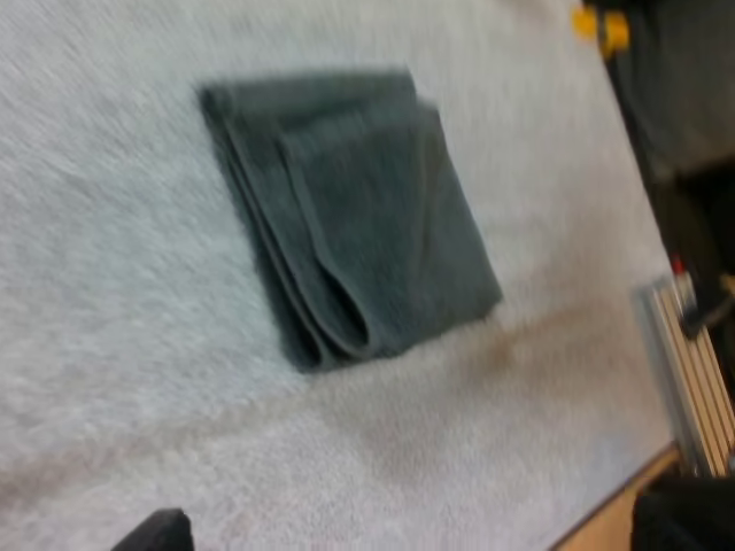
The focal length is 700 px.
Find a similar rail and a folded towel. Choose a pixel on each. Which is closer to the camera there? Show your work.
Similar rail: at (689, 367), depth ≈ 52.8 cm
Folded towel: at (357, 230), depth ≈ 33.8 cm
Depths: 33.8 < 52.8
Answer: folded towel
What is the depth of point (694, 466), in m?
0.524
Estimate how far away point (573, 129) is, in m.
0.517
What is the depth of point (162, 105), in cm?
28.4
